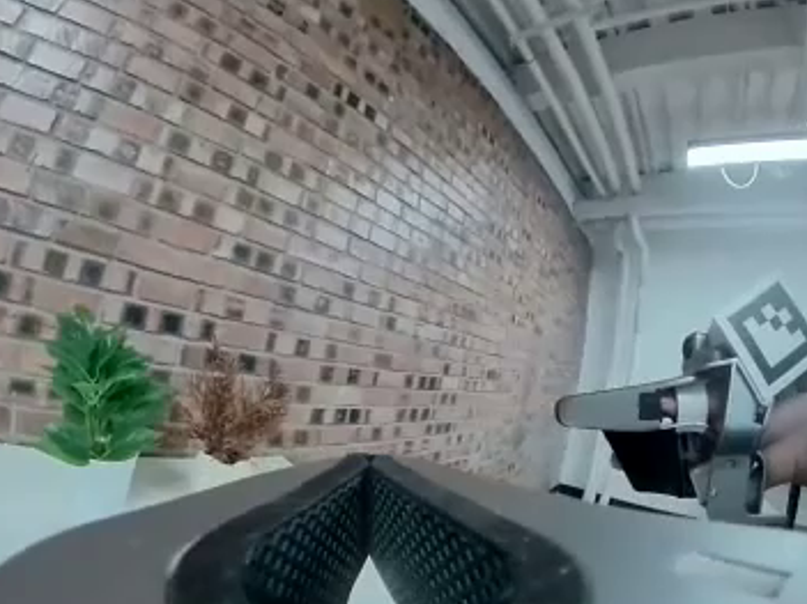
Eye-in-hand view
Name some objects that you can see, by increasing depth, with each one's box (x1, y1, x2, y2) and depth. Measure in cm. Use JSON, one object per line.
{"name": "green potted plant", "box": [39, 310, 168, 503], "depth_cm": 42.3}
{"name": "brown dried plant", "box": [179, 344, 287, 464], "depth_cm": 53.2}

